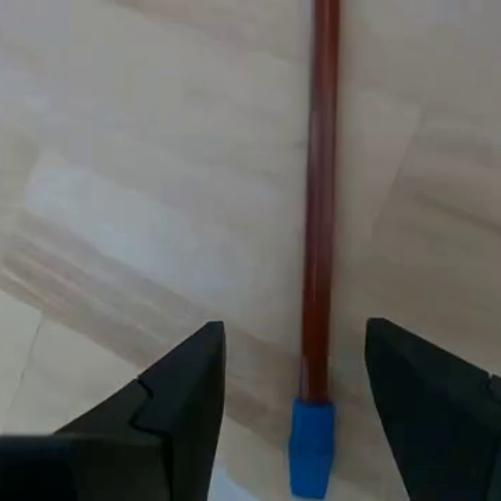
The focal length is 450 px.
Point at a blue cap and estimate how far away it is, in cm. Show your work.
Pixel: (309, 444)
Endpoints: (288, 447), (332, 450)
Apparent size = √((332 - 288)² + (450 - 447)²) = 44 px
True size ≈ 1.2 cm
Distance from the camera = focal length × true size / apparent size = 450 × 1.2 / 44 = 12.3 cm
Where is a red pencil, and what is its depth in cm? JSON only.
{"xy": [322, 209], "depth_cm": 12.2}
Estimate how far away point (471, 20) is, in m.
0.117
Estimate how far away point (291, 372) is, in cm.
13.1
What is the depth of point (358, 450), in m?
0.124
